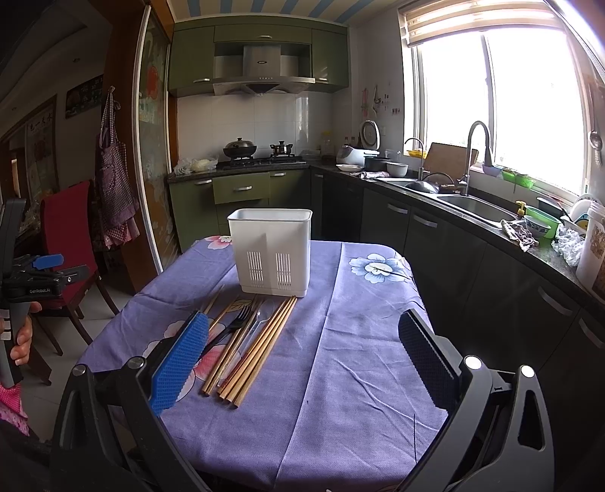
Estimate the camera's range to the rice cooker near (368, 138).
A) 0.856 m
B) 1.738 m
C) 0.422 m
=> B) 1.738 m
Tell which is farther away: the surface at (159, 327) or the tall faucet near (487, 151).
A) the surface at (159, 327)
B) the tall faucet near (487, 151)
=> B) the tall faucet near (487, 151)
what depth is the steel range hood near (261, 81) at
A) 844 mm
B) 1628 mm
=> B) 1628 mm
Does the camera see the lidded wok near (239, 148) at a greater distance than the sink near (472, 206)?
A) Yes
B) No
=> A) Yes
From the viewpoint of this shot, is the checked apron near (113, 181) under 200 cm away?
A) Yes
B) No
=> A) Yes
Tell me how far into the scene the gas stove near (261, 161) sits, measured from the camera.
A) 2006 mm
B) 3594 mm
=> A) 2006 mm
